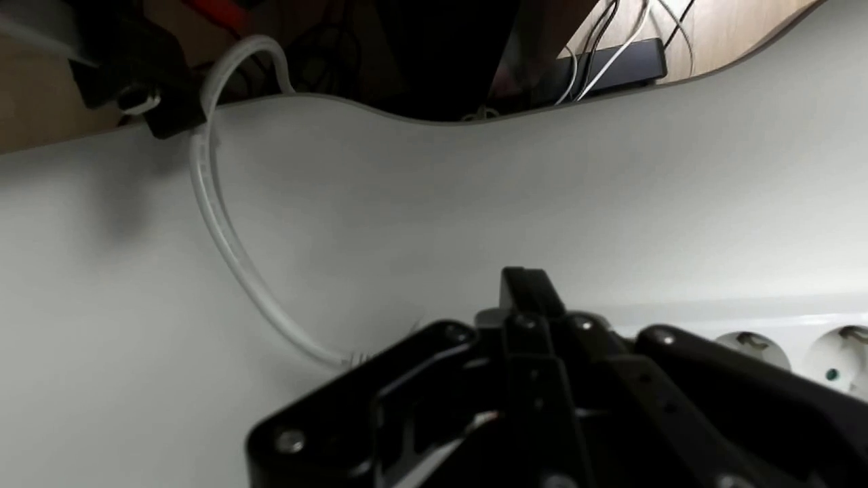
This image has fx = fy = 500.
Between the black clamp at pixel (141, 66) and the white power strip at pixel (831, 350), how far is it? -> 28.7 centimeters
